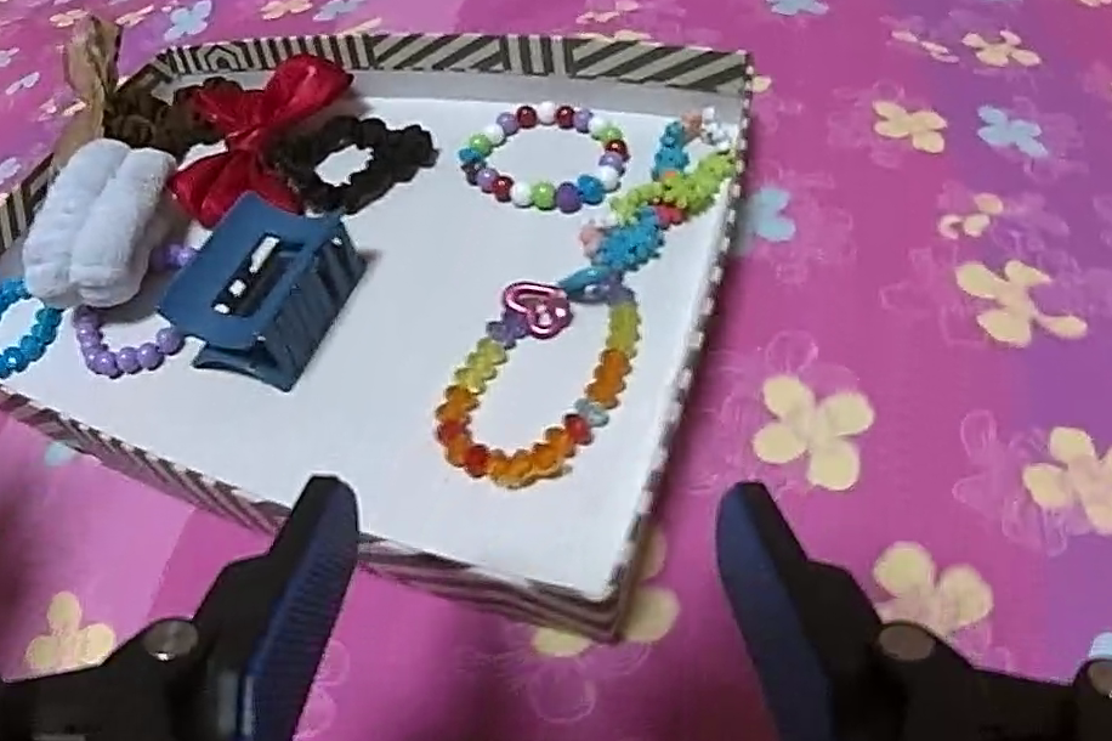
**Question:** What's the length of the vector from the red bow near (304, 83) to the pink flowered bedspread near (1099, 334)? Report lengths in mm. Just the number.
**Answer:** 368

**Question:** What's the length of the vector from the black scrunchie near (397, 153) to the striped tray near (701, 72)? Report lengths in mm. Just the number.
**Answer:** 134

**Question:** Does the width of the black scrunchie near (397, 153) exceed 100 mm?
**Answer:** no

